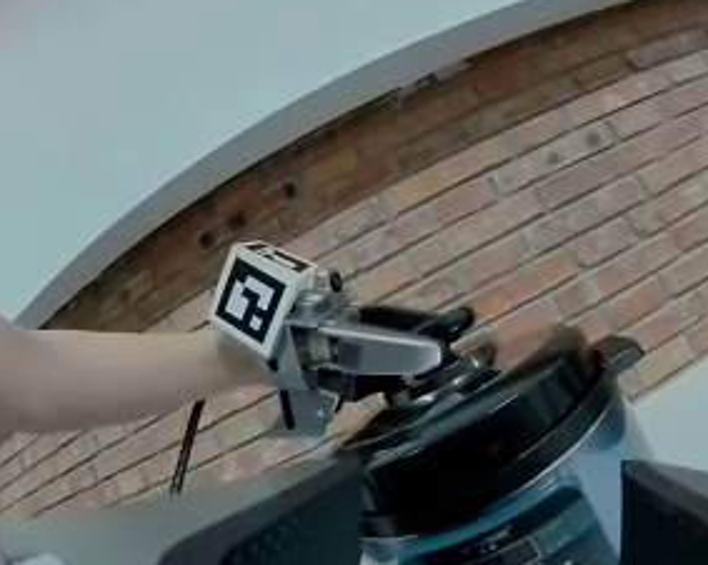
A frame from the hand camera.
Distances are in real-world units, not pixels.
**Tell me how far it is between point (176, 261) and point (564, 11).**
Around 86.5 centimeters.

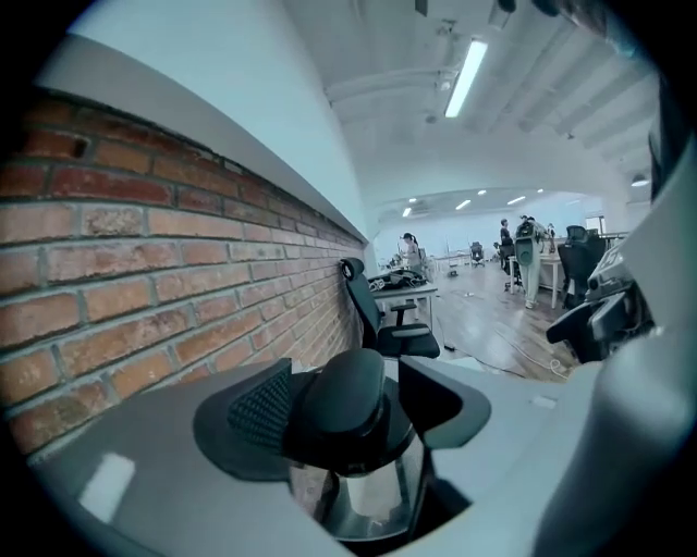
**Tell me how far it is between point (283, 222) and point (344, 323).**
Around 81.6 centimeters.

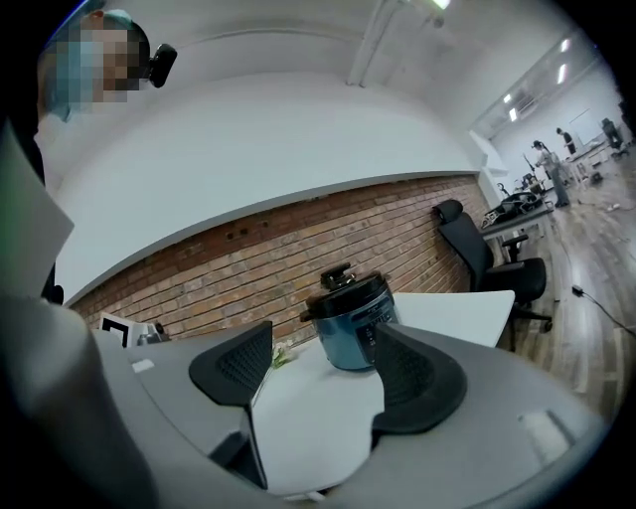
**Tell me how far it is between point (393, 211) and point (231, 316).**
Around 113.3 centimeters.

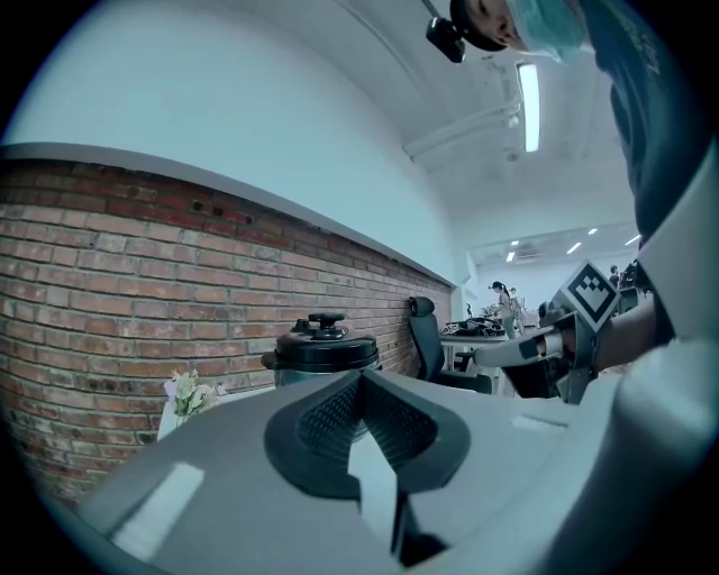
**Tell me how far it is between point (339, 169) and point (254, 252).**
Around 57.8 centimeters.

